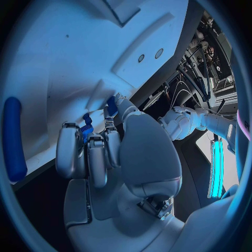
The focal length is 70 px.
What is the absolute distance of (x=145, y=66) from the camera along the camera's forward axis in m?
0.122

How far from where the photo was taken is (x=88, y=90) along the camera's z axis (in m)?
0.086

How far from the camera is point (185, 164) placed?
1410 millimetres

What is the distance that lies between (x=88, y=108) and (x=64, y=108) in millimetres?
43

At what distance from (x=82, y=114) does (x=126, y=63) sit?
10.1 centimetres

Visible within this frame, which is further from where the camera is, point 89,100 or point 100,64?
point 89,100

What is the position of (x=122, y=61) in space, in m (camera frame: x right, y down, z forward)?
(-0.003, -0.068, 0.079)

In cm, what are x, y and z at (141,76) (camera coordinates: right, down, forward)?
(4.1, -9.3, 15.0)

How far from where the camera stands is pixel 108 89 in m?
0.110

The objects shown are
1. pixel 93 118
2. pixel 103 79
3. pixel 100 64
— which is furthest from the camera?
pixel 93 118

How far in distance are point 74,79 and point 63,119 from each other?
5.9cm

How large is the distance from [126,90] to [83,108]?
0.102m

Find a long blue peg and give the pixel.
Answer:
(14, 137)

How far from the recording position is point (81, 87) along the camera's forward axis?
0.073m

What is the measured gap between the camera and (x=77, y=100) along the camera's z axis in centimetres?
8.3

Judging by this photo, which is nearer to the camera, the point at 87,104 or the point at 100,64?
the point at 100,64

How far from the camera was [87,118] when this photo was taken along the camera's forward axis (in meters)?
0.124

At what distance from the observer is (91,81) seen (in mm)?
77
